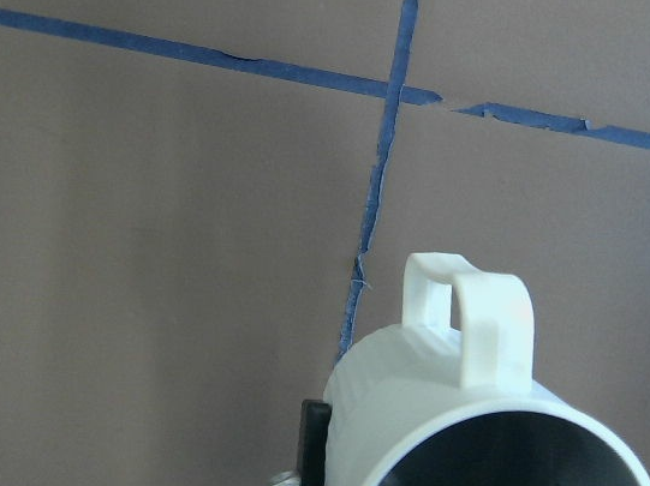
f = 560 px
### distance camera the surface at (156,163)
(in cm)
around 35.2 cm

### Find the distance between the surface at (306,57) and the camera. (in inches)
around 13.7 in

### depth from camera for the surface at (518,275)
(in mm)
around 367 mm

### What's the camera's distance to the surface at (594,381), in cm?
around 37.5 cm

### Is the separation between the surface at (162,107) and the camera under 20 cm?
no

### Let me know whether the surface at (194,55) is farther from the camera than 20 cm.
yes

